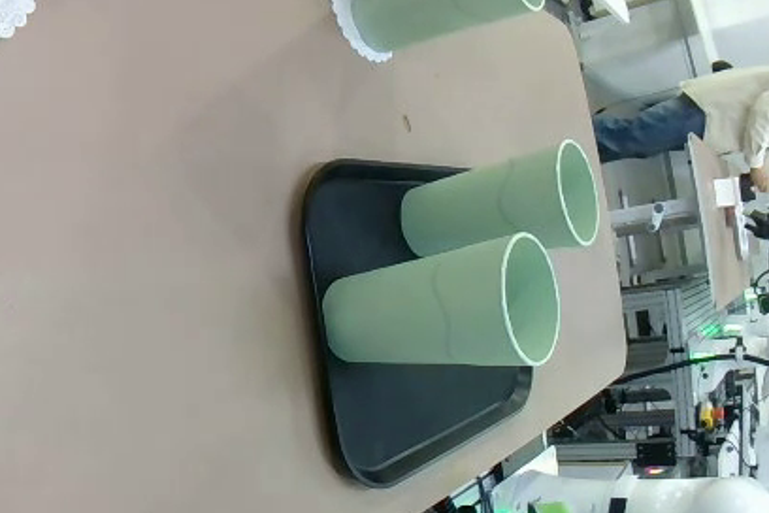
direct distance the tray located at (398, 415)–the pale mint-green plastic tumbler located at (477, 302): 19.1 cm
